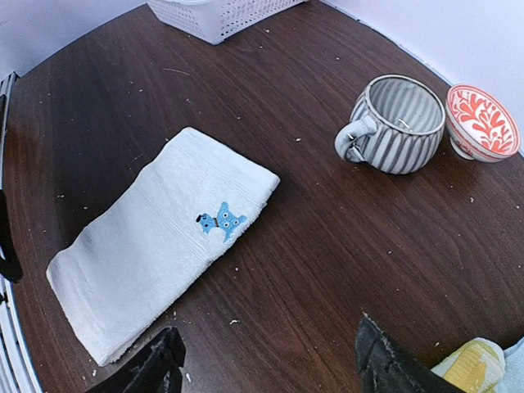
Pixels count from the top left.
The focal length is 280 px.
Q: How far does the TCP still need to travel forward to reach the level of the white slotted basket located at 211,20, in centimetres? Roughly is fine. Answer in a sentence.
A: Moving straight along its axis, the tool tip reaches the level of the white slotted basket located at 211,20 after 37 centimetres.
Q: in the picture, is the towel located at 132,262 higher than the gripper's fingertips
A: Yes.
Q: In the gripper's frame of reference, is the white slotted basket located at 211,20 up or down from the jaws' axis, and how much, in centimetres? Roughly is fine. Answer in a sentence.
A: The up/down offset of the white slotted basket located at 211,20 from the tool axis, in the tool frame, is 18 centimetres up.
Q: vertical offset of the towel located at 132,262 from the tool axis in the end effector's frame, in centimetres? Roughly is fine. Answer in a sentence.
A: The up/down move of the end effector in its own frame that lines it up with the towel located at 132,262 is 7 centimetres down.
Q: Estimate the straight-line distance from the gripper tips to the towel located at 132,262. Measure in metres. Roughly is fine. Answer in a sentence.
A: The towel located at 132,262 is located 0.20 metres from the end effector's fingertips.
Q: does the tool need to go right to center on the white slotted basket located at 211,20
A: no
